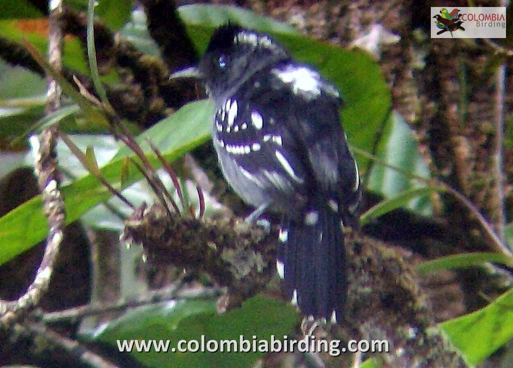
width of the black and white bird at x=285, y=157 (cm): 4.9
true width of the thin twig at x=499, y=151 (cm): 0.4
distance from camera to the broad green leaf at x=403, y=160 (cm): 37.4
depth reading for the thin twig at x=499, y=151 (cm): 38.3
